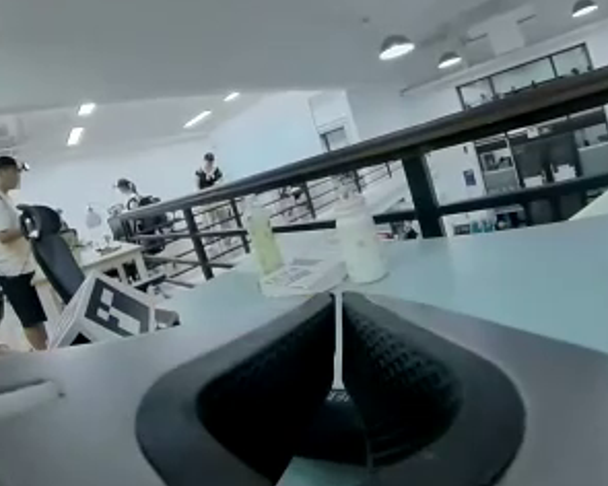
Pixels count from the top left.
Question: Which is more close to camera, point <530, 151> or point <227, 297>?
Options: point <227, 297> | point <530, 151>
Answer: point <227, 297>

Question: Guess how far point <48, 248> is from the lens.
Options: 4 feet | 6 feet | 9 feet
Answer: 4 feet

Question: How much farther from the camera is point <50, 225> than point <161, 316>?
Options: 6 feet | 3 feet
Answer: 3 feet

